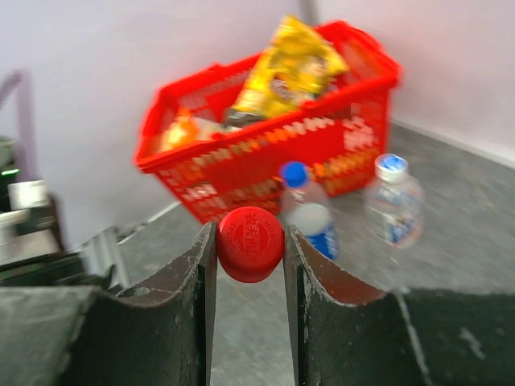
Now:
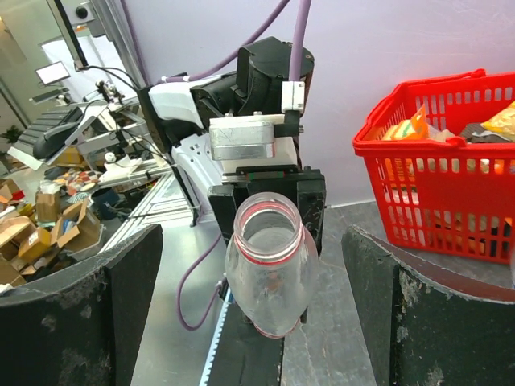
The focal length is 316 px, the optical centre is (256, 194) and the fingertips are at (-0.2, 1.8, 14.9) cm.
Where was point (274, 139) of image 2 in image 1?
[19, 237]
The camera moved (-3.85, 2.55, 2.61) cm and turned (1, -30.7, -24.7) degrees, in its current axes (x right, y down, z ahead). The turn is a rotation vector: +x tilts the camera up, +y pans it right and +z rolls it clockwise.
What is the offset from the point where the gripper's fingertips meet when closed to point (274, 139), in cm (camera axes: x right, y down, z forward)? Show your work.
Match in image 1: (19, 237)
Lens distortion: small
Without the rotation = (19, 237) rotated by (-1, 30.7, 24.7) degrees = (220, 183)
Shift in x = 220 - 274 = -54 px
Pixels from centre = 220 - 256 = -36 px
Depth = (focal length * move right - pixels from centre * move ahead) / shift = (316 * (-3.85) - (-36) * 2.61) / (-54) = (-1216.6 - (-93.96)) / (-54) = -1122.64 / (-54) = 20.8 cm
Right of the camera = (x - centre x) * depth / focal length = (274 - 256) * 20.8 / 316 = 1.2 cm
Down from the camera = (y - centre y) * depth / focal length = (139 - 194) * 20.8 / 316 = -3.6 cm
From the fingertips = (right, down, depth) - fingertips = (1.2, -3.6, 20.8) - (-0.2, 1.8, 14.9) = (1.4, -5.4, 5.9) cm
Is that point where the fingertips would close? no
